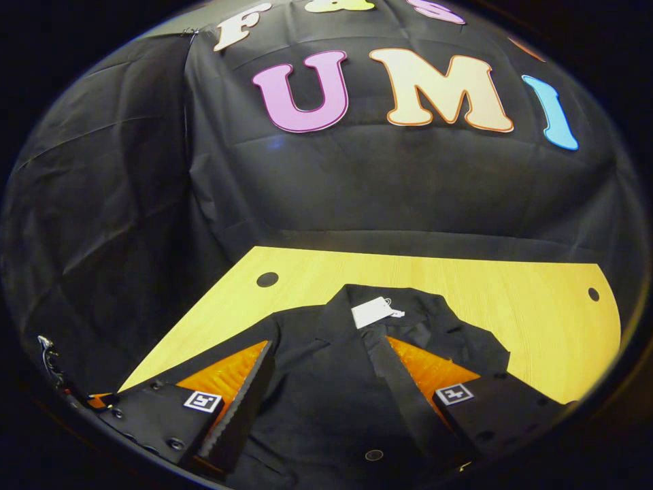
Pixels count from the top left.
the depth at the wooden table seen at column 500, row 299? A rough figure will do.
Looks like 12 in.
Which is the more faraway one, the black garment seen at column 324, row 401 or point column 255, row 187?
Point column 255, row 187, it's more distant.
What's the camera's distance to point column 260, row 293? A rough figure will do.
It's 18 in away.
Say which is nearer to the lens: point column 367, row 313 or point column 461, row 246.
Point column 367, row 313 is nearer.
Camera-to-point column 396, row 224 range? A rough figure will do.
I'd estimate 26 in.
Distance from point column 255, row 187 to point column 274, row 331? A rough figure will do.
About 23 in, straight-line.
Please report the distance between the lens and point column 274, row 331. A rough figure will do.
14 in, roughly.
